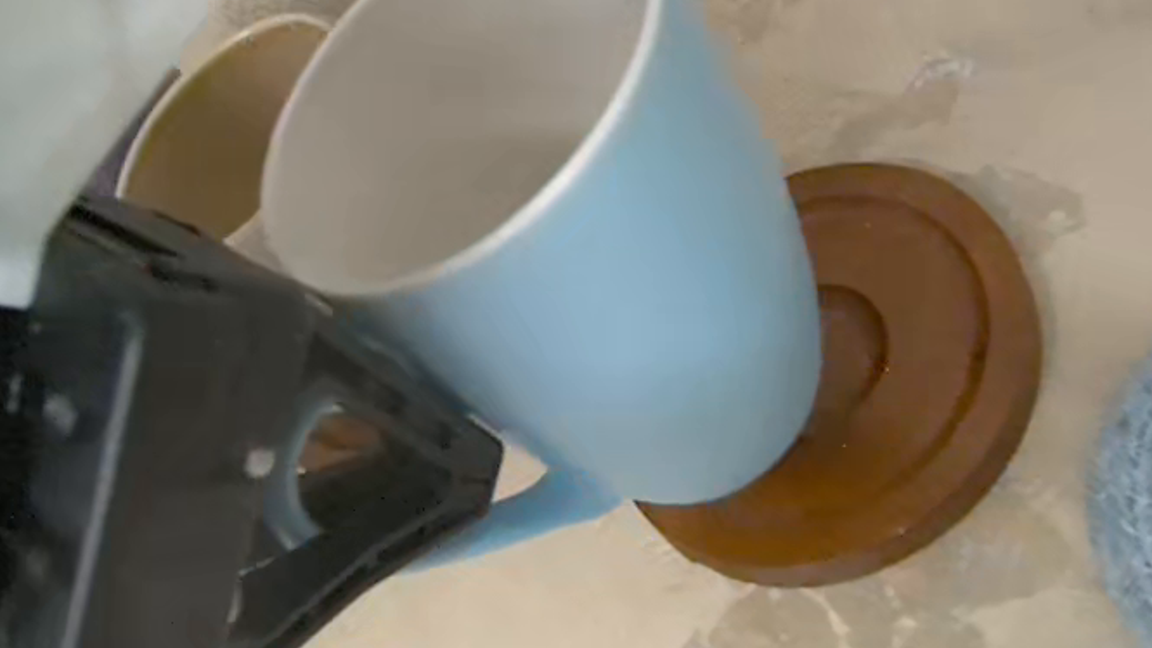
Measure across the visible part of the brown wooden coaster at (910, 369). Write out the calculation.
Real size ≈ 10.3 cm
Edges: (782, 587), (960, 190)
Size in pixels = sqrt((960 - 782)^2 + (587 - 190)^2) = 435 px
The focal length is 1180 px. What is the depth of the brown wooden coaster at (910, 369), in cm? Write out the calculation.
Distance from the camera = focal length * real size / size in pixels = 1180 * 10.3 / 435 = 27.9 cm
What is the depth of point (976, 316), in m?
0.275
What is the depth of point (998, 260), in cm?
27.8
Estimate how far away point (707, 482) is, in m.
0.240
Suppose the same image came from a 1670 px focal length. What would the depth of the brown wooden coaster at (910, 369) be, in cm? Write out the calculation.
Distance from the camera = focal length * real size / size in pixels = 1670 * 10.3 / 435 = 39.5 cm
